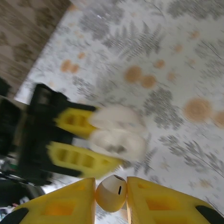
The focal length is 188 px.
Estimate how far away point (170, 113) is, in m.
0.320
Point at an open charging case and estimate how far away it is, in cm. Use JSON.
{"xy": [117, 137], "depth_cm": 15.1}
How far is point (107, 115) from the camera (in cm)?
14.6
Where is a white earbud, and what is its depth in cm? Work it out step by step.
Position in the image: (112, 193)
Edge pixels: (110, 175), (110, 212)
Size in the image = 212 - 175 = 37 px
Physical size ~ 1.6 cm
Depth = focal length * physical size / size in the image = 188 * 1.6 / 37 = 8.1 cm
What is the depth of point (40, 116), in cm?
17.5
